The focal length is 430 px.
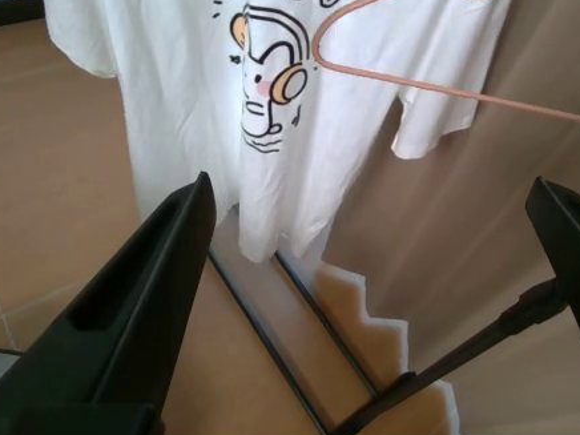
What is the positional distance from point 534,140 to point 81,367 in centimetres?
62.9

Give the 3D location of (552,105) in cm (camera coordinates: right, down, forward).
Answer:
(33.8, -14.4, 51.4)

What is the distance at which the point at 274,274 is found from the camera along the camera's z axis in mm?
1253

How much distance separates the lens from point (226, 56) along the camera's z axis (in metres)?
0.582

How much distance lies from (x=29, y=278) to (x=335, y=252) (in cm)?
78.6

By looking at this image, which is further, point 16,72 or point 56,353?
point 16,72

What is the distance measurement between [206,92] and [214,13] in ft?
0.400

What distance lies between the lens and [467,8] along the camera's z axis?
1.450 feet

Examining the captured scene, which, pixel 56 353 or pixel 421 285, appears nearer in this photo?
pixel 56 353

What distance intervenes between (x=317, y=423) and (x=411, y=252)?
0.494 m

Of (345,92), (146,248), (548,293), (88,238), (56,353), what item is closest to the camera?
(56,353)

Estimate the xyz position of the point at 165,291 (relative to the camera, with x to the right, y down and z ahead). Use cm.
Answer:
(-3.1, 1.9, 11.5)

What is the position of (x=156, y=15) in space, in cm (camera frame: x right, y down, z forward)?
(-16.1, -24.7, 53.9)

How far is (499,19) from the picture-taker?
1.465 ft

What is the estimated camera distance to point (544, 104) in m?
0.518

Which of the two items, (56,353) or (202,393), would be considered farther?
(202,393)

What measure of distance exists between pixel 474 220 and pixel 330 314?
0.566 meters

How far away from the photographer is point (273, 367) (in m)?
1.119

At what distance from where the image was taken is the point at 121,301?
10.7 cm

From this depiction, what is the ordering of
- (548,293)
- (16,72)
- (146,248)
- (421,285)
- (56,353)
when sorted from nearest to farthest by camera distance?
(56,353) < (146,248) < (548,293) < (421,285) < (16,72)

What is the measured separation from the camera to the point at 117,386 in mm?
90

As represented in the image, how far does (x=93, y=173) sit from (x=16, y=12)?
2.349 ft

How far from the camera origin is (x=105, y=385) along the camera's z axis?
0.085 m
